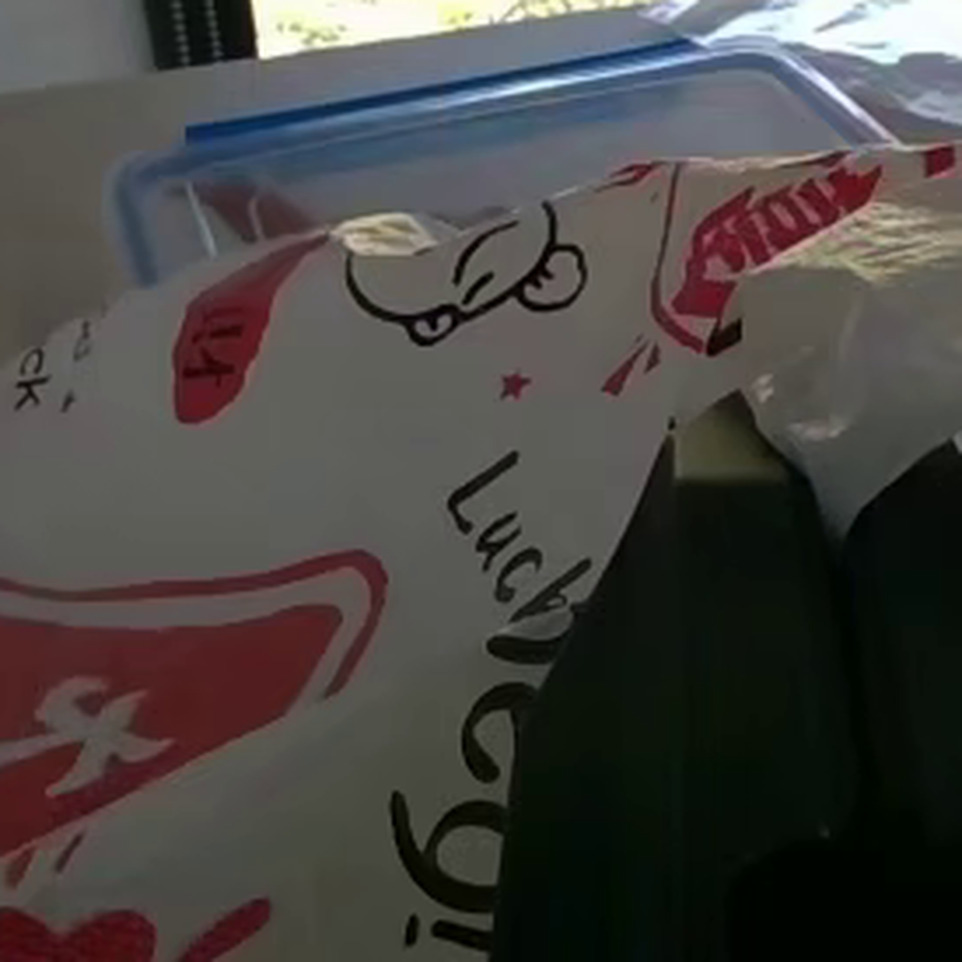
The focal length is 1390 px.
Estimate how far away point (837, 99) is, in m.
0.432
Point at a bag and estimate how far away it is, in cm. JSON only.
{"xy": [57, 834], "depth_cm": 11.9}
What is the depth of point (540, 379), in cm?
13.3
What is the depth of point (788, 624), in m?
0.069
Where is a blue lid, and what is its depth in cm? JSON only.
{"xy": [278, 169], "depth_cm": 37.5}
